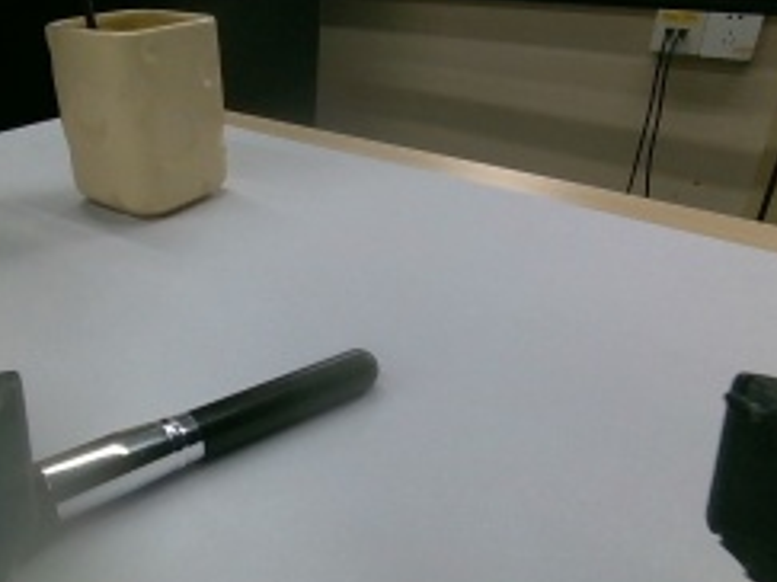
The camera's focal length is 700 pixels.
distance from camera to the cup? Use a full sentence.

The estimated depth of the cup from the camera is 0.381 meters.

Do you know how wide the cup is? Use a full sentence.

The real-world width of the cup is close to 0.095 meters.

